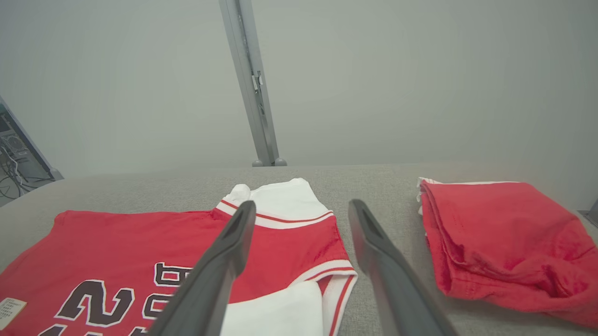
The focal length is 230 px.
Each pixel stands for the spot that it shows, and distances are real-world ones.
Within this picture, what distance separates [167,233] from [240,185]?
11.3 centimetres

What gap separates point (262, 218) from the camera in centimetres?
28.3

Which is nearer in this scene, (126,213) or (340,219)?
(340,219)

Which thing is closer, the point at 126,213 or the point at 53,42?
the point at 126,213

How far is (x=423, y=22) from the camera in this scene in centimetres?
48.2

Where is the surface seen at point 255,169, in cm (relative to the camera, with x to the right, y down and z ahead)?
(-8.0, -3.3, 43.4)

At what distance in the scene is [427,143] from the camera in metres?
0.624

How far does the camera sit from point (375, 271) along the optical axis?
0.251ft

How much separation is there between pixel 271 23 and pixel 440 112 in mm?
468

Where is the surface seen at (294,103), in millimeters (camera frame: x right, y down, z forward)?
(-10, -232, 637)

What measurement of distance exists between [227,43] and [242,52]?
1.64 inches

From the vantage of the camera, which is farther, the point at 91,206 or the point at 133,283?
the point at 91,206

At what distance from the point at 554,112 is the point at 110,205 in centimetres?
96.0

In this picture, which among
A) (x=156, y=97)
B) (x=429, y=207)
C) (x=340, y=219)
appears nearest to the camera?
(x=429, y=207)

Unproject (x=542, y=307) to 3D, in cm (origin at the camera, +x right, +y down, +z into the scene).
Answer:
(16.9, 8.4, 15.0)

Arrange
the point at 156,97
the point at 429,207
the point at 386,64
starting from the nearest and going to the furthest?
1. the point at 429,207
2. the point at 386,64
3. the point at 156,97

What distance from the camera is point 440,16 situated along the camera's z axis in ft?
1.543

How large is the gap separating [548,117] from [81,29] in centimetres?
125.2

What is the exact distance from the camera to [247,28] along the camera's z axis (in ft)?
1.826

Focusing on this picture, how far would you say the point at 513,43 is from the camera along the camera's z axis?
1.532 feet

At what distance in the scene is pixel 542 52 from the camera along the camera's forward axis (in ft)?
1.513

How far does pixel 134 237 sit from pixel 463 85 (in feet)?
2.342

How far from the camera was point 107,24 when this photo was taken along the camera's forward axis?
0.596 m
